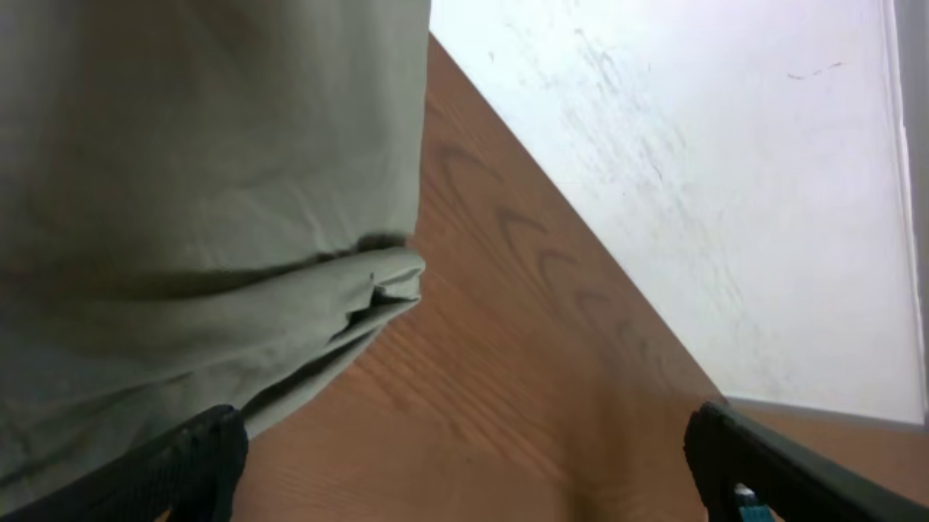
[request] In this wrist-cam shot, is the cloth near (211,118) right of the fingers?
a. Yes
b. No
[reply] b.
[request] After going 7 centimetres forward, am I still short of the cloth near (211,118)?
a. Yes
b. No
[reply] a.
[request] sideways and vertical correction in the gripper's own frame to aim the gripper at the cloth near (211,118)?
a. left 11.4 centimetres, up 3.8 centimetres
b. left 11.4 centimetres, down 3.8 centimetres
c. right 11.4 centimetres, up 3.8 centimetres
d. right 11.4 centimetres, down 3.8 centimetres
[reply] a.
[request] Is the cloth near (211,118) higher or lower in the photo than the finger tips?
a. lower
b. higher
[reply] b.
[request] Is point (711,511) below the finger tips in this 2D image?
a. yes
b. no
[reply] a.
